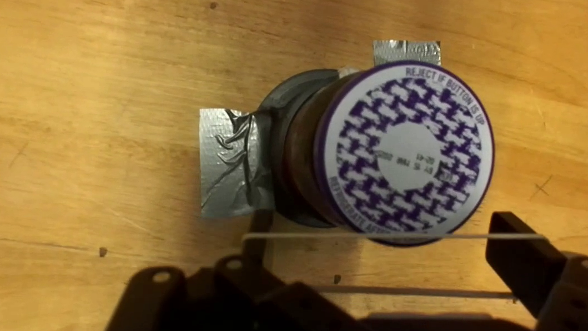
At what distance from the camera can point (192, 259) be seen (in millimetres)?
266

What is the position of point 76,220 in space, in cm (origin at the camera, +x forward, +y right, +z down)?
(25.4, -13.3, 3.4)

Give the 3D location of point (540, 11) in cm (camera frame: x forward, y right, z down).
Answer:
(29.3, 18.0, -11.2)

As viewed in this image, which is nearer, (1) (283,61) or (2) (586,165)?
(1) (283,61)

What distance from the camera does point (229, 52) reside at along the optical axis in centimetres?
26.3

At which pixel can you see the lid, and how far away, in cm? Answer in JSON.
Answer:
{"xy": [406, 143], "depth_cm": 14.1}

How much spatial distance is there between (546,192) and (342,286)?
171mm

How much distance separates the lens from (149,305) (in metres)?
0.096

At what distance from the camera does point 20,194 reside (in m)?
0.248

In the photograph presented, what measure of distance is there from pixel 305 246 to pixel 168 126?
0.120 metres

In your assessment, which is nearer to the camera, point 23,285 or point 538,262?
point 538,262

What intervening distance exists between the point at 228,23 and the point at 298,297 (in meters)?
0.212

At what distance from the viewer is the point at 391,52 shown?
0.912ft

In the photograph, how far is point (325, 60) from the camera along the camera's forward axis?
0.893 ft

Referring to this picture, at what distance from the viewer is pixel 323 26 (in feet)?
0.888

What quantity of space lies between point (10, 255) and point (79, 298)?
0.047 meters

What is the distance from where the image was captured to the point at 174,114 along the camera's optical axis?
26.0cm

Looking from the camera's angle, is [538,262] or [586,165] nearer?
[538,262]
